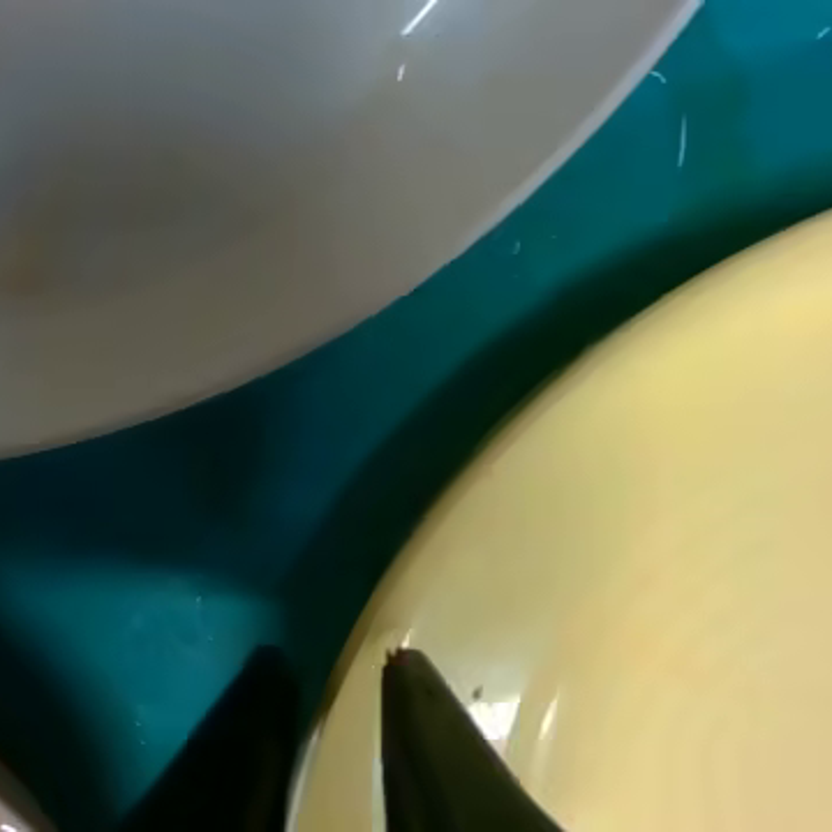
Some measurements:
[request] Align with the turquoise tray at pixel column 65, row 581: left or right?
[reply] left
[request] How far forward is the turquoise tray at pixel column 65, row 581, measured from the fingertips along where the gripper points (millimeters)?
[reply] approximately 11 millimeters
